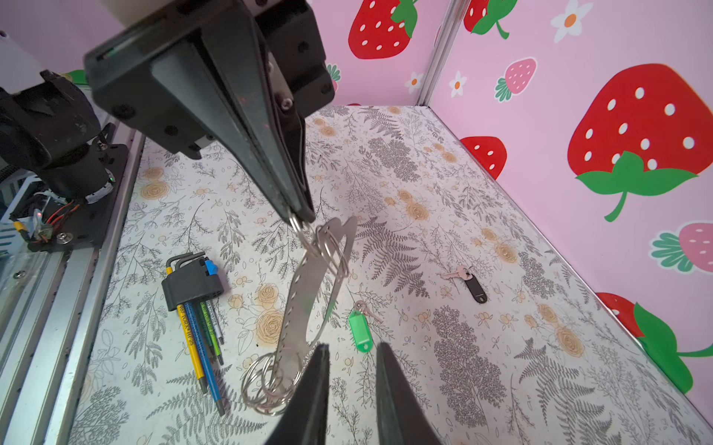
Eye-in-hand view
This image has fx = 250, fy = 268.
camera to point (456, 386) distance pls
(Unit: centimetres) Roughly is fine.
In this image, the depth of point (456, 386) is roughly 31 cm.
what's the real distance point (464, 20) to point (344, 27)
(Unit: centimetres) Roughly is fine.
Point (464, 20) and point (344, 27) sit about 32 cm from each other.
What's the range from the camera to point (632, 50)? (Unit: centimetres) Roughly is fine.
The distance from the camera to point (632, 50) is 39 cm.
Of point (344, 27) and point (278, 310), which is a longer way from the camera?
Of point (344, 27) and point (278, 310), the more distant from the viewpoint is point (344, 27).
Please compute the straight-line distance between point (381, 182) and point (348, 68). (Unit: centimetres) Roughly is fine.
The distance separating point (381, 182) and point (348, 68) is roughly 37 cm.
Compute the depth of point (348, 68) in camera coordinates. (Unit: centimetres) Roughly is fine.
Point (348, 68) appears at a camera distance of 69 cm.
Ranking point (464, 20) and point (381, 182) by distance from the camera, which comes out farther?
From the camera's viewpoint, the farther of point (464, 20) and point (381, 182) is point (464, 20).
